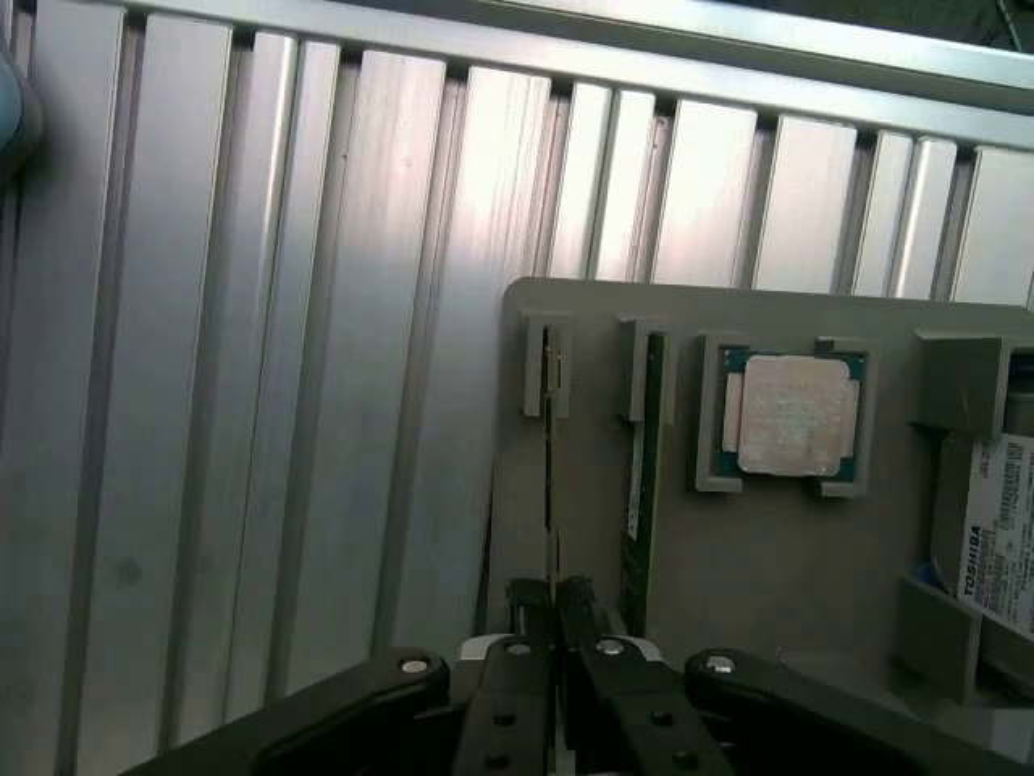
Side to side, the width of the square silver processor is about 1.9 in.
